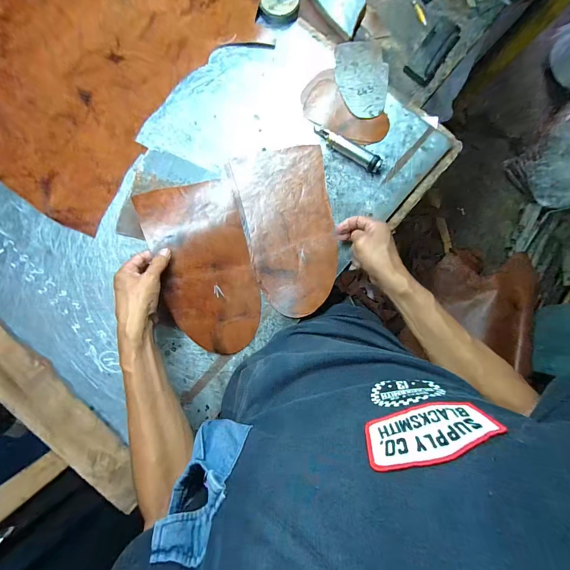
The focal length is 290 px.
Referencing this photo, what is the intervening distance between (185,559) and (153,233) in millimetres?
396

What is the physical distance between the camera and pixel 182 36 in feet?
1.802

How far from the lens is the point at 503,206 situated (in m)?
1.551

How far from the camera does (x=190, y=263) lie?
0.479m

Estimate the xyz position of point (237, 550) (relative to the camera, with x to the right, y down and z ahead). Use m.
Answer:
(-0.029, 0.162, 0.182)

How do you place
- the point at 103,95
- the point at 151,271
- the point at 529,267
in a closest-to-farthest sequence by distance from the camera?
the point at 151,271
the point at 103,95
the point at 529,267

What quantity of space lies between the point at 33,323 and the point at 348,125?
64.6 cm

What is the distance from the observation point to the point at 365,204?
531mm

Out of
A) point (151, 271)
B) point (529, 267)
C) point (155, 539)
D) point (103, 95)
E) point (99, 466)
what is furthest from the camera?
point (529, 267)

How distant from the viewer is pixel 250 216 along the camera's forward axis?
1.715ft

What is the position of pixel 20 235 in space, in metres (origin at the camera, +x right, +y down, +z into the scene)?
(-0.451, -0.084, 0.502)

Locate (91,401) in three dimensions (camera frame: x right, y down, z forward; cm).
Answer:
(-31.0, 18.7, 47.6)

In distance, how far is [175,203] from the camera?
1.599 ft

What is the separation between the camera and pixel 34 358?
0.484 meters

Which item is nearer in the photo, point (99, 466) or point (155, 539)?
point (155, 539)

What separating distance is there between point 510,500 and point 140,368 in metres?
0.370

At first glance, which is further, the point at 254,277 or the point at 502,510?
the point at 254,277

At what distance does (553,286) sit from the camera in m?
1.449

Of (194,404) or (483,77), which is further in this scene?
(483,77)

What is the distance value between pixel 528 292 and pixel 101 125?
5.006 feet

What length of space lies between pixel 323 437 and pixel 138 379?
9.81 inches

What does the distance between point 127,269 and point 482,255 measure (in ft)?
5.276

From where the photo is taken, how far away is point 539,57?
1.657 meters
